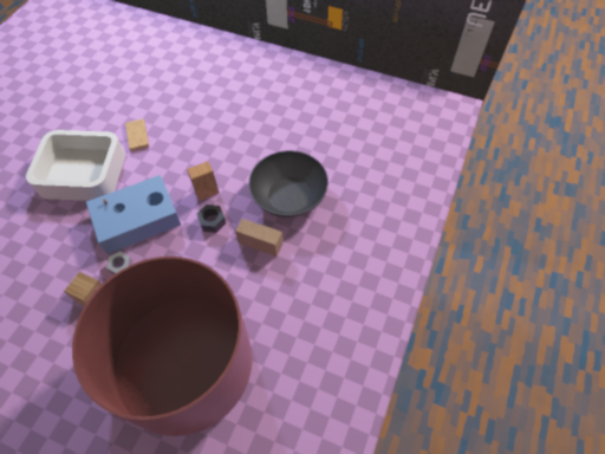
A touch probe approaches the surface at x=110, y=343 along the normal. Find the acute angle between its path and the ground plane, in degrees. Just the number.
1

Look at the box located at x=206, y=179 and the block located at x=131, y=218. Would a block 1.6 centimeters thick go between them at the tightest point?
Yep.

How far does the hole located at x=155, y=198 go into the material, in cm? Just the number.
1.7

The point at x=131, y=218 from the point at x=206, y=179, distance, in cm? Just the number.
10.4

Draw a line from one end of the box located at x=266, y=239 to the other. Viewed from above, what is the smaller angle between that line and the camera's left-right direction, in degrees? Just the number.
22

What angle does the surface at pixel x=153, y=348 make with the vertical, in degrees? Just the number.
90

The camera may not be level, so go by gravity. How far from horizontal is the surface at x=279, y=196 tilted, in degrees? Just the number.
0

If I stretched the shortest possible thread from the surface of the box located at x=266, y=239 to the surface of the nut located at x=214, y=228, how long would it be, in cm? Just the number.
2.7

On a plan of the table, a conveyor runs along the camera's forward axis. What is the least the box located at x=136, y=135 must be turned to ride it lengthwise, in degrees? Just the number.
16

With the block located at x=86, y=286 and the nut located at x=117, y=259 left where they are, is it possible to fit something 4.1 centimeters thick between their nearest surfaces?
Nope.

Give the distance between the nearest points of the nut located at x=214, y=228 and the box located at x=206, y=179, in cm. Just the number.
2.0

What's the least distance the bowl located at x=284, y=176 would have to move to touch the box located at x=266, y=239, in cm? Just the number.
2.0

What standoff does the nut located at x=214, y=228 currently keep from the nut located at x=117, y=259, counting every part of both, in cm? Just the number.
9.4

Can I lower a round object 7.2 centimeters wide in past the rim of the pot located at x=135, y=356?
Yep.

